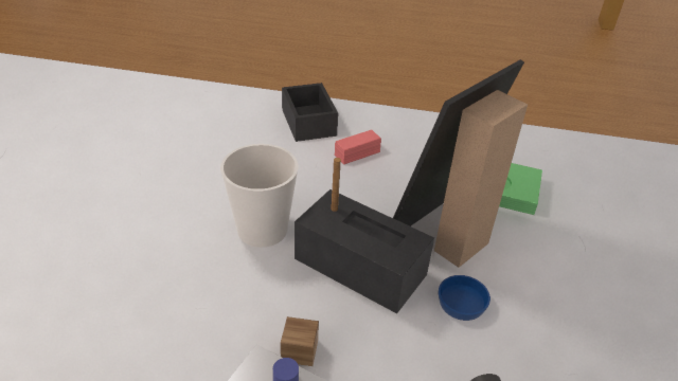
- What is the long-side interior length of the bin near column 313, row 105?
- about 0.070 m
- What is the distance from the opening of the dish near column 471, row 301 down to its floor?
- about 0.010 m
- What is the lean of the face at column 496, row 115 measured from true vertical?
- about 89°
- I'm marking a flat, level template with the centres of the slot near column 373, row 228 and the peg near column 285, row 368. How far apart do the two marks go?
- about 0.175 m
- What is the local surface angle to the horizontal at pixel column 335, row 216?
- about 1°
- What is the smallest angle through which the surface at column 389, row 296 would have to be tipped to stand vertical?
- about 0°
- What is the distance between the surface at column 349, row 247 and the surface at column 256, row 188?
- about 0.151 m
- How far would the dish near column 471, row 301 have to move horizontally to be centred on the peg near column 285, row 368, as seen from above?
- about 0.205 m
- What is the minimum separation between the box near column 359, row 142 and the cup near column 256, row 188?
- about 0.124 m
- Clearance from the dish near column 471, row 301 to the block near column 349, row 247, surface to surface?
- about 0.021 m
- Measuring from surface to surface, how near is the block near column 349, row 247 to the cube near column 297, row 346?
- about 0.073 m
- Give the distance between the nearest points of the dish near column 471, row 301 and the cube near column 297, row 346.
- about 0.130 m
